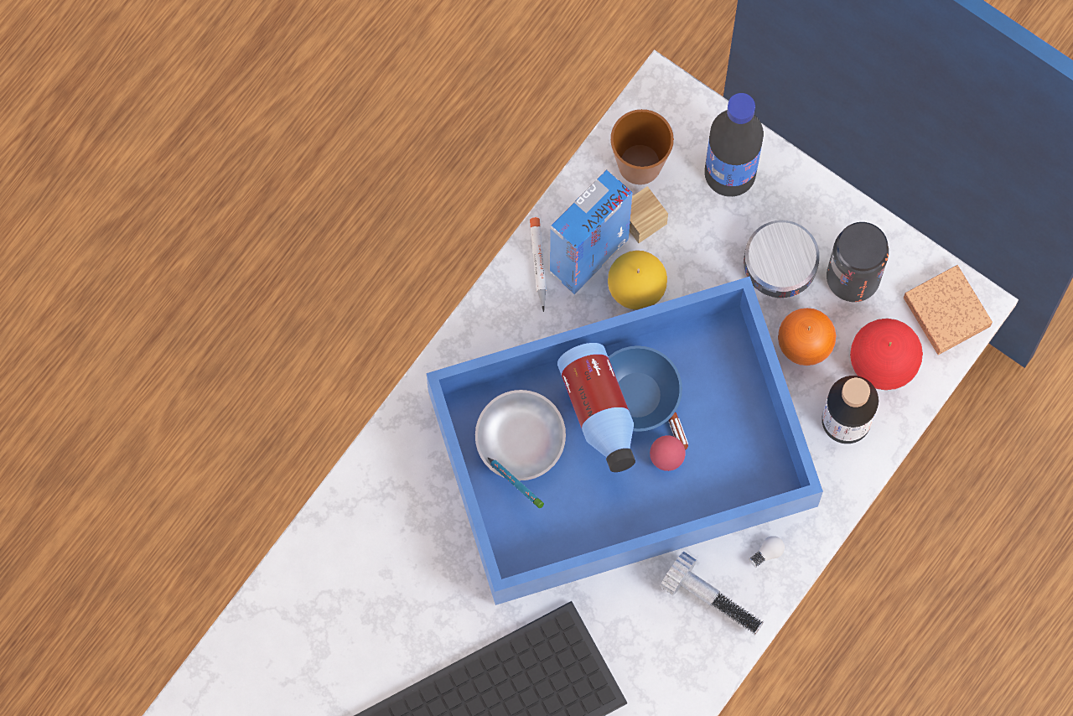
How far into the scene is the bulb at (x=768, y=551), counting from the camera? The camera is separated from the bulb at (x=768, y=551) by 13.2 ft.
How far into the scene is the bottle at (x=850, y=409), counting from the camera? The camera is separated from the bottle at (x=850, y=409) by 13.1 ft.
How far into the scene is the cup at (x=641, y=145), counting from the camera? The camera is separated from the cup at (x=641, y=145) by 13.7 ft.
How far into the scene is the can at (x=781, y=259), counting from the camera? The camera is separated from the can at (x=781, y=259) by 13.5 ft.
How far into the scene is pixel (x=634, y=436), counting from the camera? The camera is separated from pixel (x=634, y=436) by 13.4 ft.
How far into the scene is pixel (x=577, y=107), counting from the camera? The camera is separated from pixel (x=577, y=107) by 16.9 ft.
